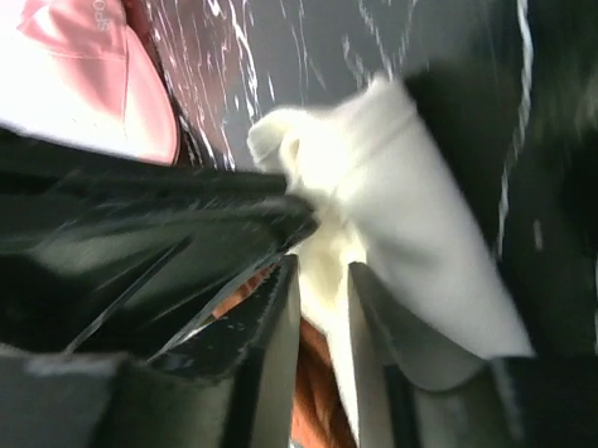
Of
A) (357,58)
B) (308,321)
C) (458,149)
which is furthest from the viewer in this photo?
(308,321)

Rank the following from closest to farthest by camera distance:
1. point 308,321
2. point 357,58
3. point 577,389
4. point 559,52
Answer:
point 577,389
point 559,52
point 357,58
point 308,321

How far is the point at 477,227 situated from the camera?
0.113 m

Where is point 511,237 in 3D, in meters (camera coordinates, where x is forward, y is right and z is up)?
(0.104, 0.046, -0.003)

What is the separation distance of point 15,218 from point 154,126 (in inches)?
14.01

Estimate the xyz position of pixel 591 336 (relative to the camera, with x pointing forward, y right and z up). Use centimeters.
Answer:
(9.3, 5.7, -2.2)

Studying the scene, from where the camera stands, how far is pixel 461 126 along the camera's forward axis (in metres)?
0.105

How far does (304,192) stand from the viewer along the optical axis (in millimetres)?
142

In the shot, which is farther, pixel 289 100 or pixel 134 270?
pixel 289 100

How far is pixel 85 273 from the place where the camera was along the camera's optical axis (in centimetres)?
13.0

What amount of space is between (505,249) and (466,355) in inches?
1.55

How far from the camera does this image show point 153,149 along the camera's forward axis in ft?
1.518

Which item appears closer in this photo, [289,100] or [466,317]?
[466,317]

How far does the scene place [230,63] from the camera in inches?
9.58

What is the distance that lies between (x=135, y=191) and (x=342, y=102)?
0.217ft

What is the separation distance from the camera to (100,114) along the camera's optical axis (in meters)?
0.477

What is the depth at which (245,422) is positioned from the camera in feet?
0.222

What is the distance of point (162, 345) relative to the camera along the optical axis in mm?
153

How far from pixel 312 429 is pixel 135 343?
0.114 m

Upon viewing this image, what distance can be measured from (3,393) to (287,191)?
0.112 m

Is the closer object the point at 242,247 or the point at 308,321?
the point at 242,247

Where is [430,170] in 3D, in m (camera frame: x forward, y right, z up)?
(0.114, 0.031, 0.012)

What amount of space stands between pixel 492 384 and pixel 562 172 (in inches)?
2.51
